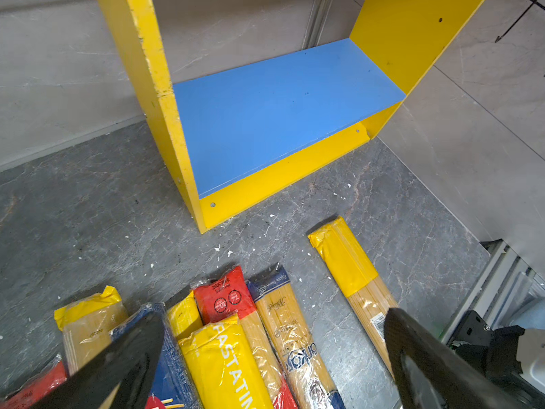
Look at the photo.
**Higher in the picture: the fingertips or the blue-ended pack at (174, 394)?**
The fingertips.

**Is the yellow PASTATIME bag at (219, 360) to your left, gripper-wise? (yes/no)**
Yes.

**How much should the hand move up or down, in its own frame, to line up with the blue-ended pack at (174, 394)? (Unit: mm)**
Down 245 mm.

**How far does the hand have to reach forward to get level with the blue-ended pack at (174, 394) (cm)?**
Approximately 8.9 cm.

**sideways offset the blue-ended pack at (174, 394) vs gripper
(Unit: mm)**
Left 122 mm.

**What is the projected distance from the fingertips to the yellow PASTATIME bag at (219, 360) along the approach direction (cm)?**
Approximately 12.5 cm.

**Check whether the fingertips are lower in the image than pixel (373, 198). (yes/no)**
Yes.

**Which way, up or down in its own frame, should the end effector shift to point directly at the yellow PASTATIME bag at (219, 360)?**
Down.

